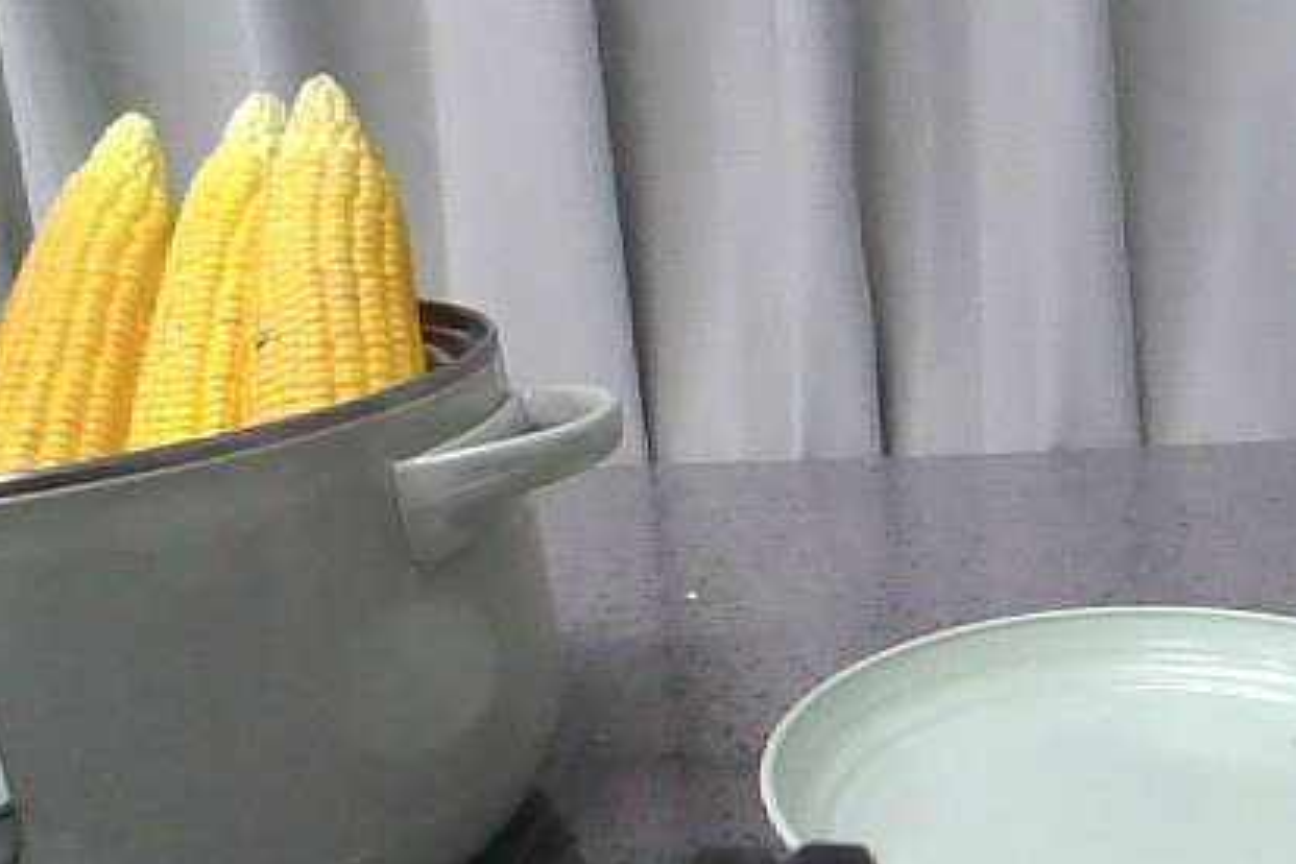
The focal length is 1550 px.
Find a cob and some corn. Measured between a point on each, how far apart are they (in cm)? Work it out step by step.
Cob: pixel (336, 280), depth ≈ 41.4 cm
Corn: pixel (51, 402), depth ≈ 43.5 cm
Difference in the image plane ≈ 9.0 cm
Depth difference = 43.5 - 41.4 = 2.1 cm
Distance = √(difference in the image plane² + depth difference²) = √(9.0² + 2.1²) = 9.2 cm
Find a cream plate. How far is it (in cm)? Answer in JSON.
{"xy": [1131, 812], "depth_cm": 40.4}
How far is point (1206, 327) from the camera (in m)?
0.763
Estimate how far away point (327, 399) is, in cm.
40.2
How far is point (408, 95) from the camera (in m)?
0.776
